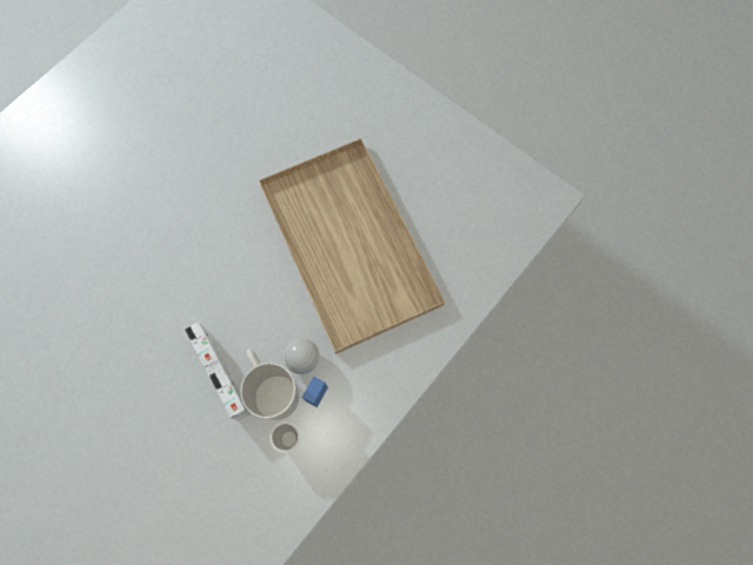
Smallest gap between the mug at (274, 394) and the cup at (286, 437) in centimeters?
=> 0.6 cm
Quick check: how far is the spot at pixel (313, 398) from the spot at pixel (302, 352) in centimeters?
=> 7.2 cm
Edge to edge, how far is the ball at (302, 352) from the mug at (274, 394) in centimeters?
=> 0.7 cm
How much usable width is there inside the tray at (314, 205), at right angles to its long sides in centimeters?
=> 19.2 cm
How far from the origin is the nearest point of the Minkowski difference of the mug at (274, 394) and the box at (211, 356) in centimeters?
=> 0.7 cm
